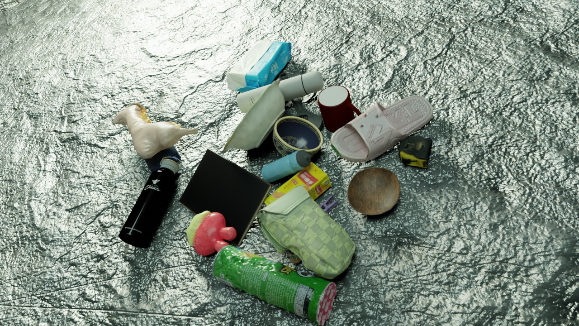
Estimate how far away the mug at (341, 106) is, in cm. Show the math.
Edges: (325, 88), (346, 124)
Actual size ≈ 9.5 cm
Size in the image = √((346 − 325)² + (124 − 88)²) = 42 px
Focal length ≈ 420 px
Depth = focal length × actual size / size in the image = 420 × 9.5 / 42 = 95.0 cm
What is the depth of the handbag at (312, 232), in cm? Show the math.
Edges: (273, 201), (341, 272)
Actual size ≈ 17.9 cm
Size in the image = √((341 − 273)² + (272 − 201)²) = 98 px
Depth = focal length × actual size / size in the image = 420 × 17.9 / 98 = 76.7 cm
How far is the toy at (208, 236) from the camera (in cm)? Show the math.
Edges: (190, 246), (224, 216)
Actual size ≈ 9.1 cm
Size in the image = √((224 − 190)² + (246 − 216)²) = 45 px
Depth = focal length × actual size / size in the image = 420 × 9.1 / 45 = 84.9 cm
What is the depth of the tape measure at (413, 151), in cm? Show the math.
Edges: (398, 147), (430, 153)
Actual size ≈ 6.7 cm
Size in the image = √((430 − 398)² + (153 − 147)²) = 33 px
Depth = focal length × actual size / size in the image = 420 × 6.7 / 33 = 85.3 cm
